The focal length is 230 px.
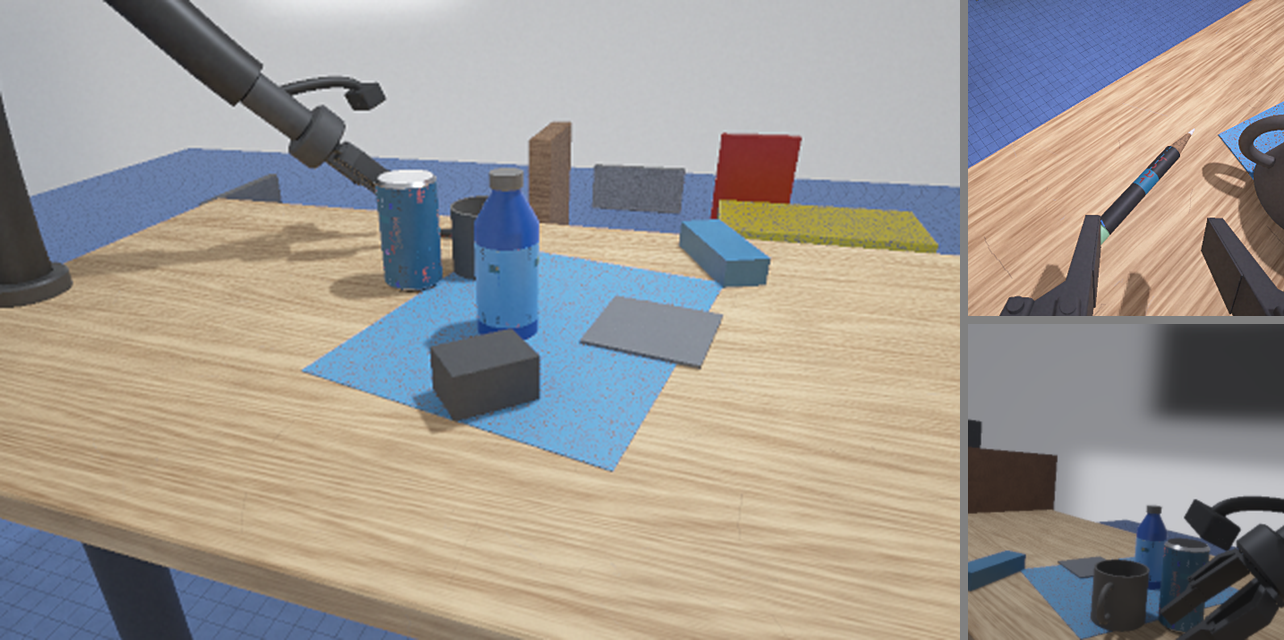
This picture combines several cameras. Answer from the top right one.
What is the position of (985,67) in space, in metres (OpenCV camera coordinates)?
(-0.857, -0.544, 1.315)

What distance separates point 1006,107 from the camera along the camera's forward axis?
1232 millimetres

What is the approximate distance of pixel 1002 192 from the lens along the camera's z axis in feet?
0.522

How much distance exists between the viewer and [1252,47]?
0.927 feet

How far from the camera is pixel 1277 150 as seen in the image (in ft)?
0.637

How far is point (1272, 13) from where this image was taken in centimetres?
32.0

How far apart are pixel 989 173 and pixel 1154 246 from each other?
0.438 ft

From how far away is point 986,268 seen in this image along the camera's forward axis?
5.44 inches

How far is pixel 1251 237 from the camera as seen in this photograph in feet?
0.607

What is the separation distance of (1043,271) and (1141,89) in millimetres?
175

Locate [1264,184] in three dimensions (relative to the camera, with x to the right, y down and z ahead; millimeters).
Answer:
(107, 22, 192)

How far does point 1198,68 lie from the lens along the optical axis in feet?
0.826

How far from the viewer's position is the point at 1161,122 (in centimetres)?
21.4

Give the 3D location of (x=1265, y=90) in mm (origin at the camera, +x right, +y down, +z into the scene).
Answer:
(143, -70, 256)
